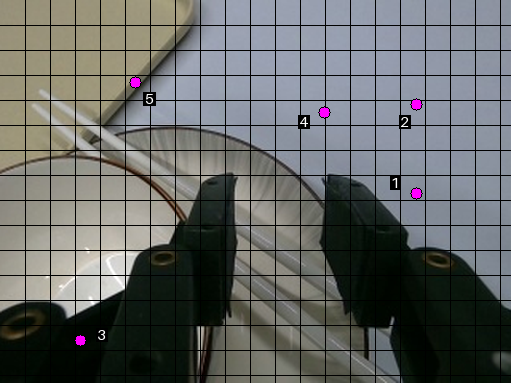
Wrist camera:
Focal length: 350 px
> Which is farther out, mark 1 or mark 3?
Mark 1
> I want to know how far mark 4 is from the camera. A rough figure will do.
10 inches
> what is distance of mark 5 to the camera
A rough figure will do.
10 inches
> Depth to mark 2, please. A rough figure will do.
10 inches
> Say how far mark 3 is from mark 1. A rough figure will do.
8 inches
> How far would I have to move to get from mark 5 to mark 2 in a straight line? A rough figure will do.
8 inches
